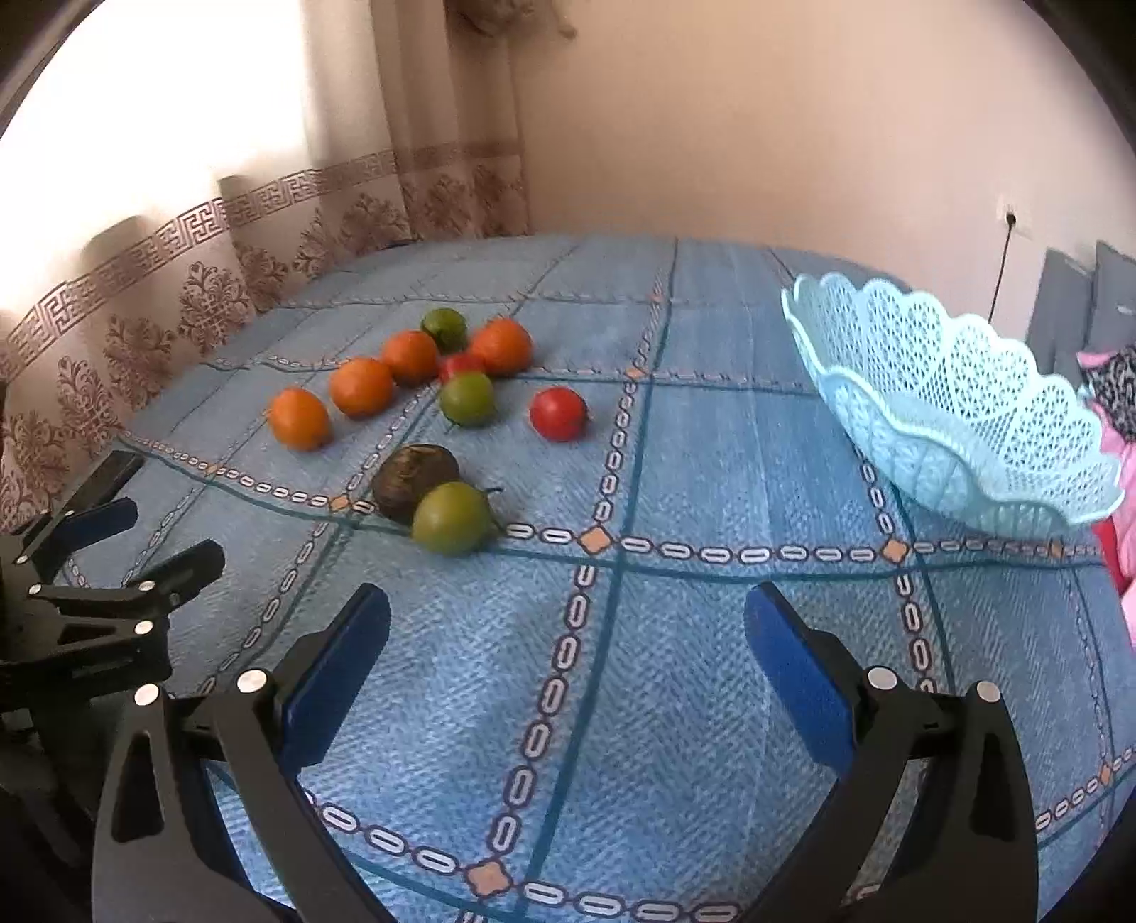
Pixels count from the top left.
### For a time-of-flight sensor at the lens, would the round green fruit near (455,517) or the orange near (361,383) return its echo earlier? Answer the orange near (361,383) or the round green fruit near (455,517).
the round green fruit

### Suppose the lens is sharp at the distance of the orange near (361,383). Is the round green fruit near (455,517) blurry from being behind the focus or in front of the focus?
in front of the focus

